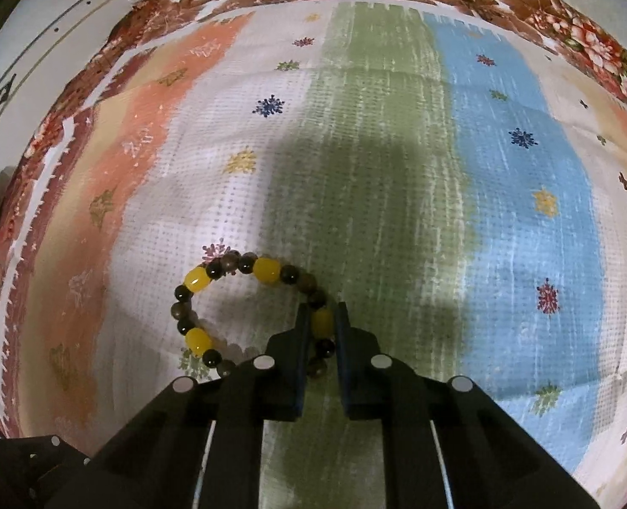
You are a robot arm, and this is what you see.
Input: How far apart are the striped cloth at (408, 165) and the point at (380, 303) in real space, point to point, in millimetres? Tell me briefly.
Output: roughly 79 mm
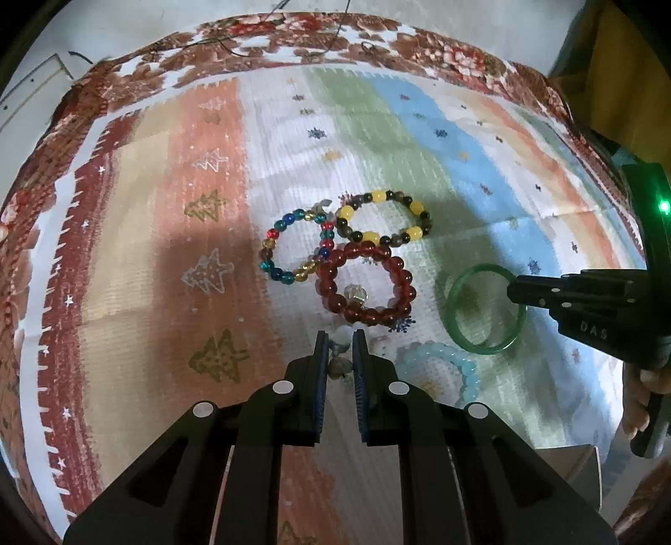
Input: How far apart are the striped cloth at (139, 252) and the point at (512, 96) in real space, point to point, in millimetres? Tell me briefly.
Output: roughly 1088 mm
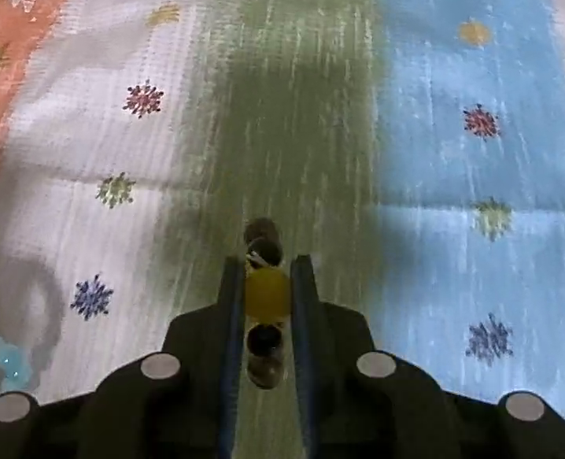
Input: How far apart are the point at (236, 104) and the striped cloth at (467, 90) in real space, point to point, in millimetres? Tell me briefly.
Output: roughly 129 mm
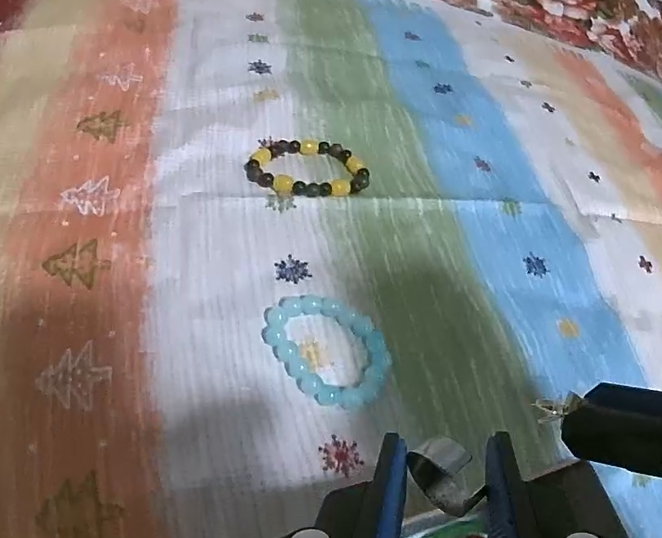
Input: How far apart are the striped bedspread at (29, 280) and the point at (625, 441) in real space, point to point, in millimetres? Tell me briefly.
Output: roughly 299 mm
